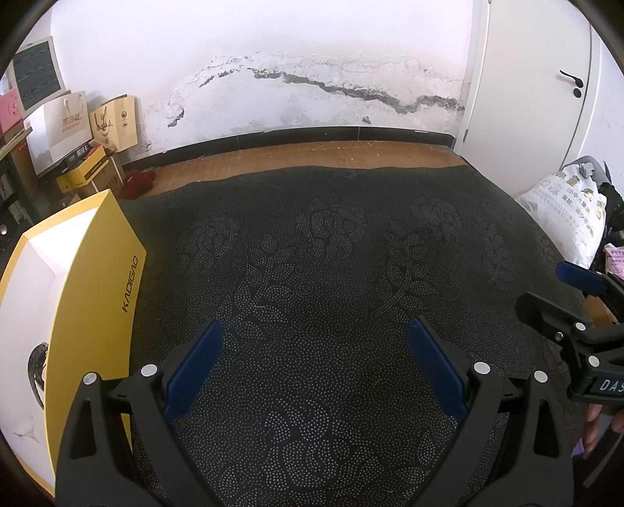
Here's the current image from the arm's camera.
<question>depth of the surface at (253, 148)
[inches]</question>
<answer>around 55.5 inches</answer>
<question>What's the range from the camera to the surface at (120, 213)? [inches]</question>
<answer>around 8.1 inches</answer>
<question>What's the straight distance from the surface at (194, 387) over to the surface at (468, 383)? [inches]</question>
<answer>around 4.0 inches</answer>
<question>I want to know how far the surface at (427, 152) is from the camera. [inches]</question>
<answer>around 57.3 inches</answer>
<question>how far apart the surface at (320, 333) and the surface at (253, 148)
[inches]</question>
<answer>around 57.8 inches</answer>
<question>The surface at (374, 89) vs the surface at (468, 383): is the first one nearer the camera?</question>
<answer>no</answer>
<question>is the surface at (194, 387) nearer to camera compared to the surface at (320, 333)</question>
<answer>yes</answer>
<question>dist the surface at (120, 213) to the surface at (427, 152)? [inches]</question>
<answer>around 69.1 inches</answer>
